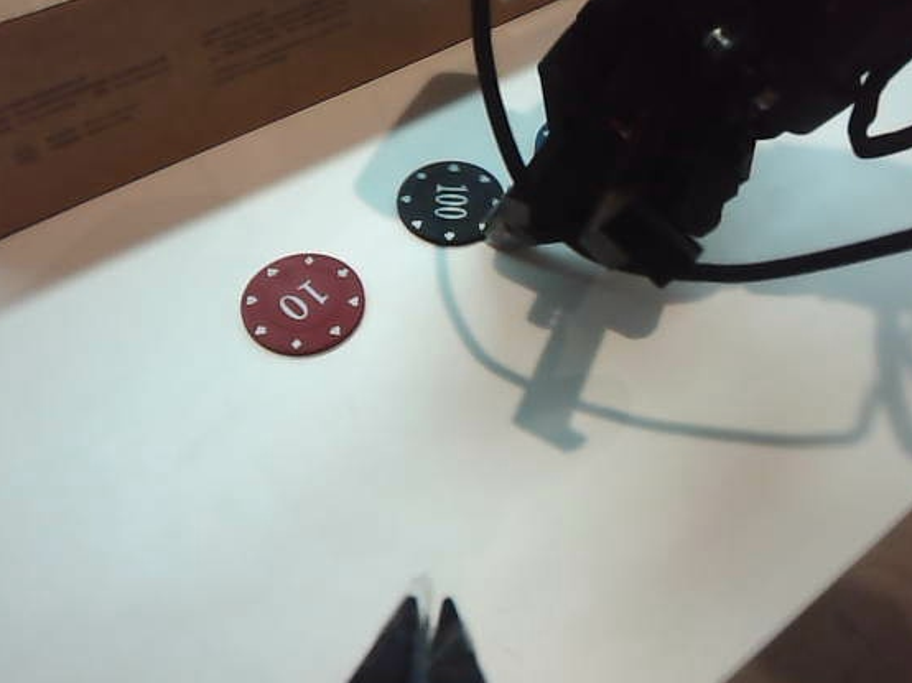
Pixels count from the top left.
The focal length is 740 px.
What left-right and up-down translation of the end effector aligns it with the box at (x=86, y=92), leaving depth alone in cm?

12.0 to the left, 3.1 up

distance camera the black chip at (x=445, y=199)
Measure in cm. Leave out the unit.

26.5

Ignoring left-right and up-down, how far ahead of the fingers along the tool axis is the red chip at (x=303, y=303) in cm? Leave out the unit.

14.6

Sighting down the gripper, is the red chip at (x=303, y=303) within 3 cm of that line?

No

